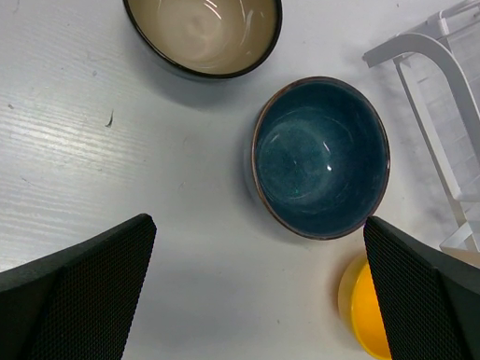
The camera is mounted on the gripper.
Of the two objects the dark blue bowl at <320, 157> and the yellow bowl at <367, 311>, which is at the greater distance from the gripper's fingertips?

The yellow bowl

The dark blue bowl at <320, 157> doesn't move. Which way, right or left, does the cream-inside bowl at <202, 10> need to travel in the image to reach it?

Right

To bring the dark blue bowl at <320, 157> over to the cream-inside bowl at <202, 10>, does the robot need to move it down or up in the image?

Up

